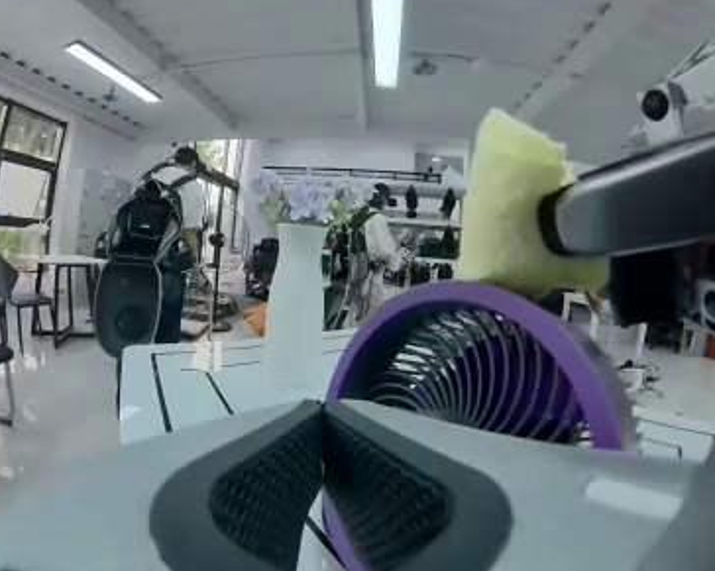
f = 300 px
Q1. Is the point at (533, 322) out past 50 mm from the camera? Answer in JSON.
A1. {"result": true}

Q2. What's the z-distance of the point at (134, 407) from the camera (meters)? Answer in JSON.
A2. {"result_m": 0.28}

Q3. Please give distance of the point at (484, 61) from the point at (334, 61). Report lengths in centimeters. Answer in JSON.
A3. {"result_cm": 140}

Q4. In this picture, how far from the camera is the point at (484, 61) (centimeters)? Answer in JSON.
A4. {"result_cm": 198}

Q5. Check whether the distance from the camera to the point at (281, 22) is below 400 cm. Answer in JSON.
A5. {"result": true}

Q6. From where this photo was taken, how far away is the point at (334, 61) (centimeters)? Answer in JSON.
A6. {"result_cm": 241}

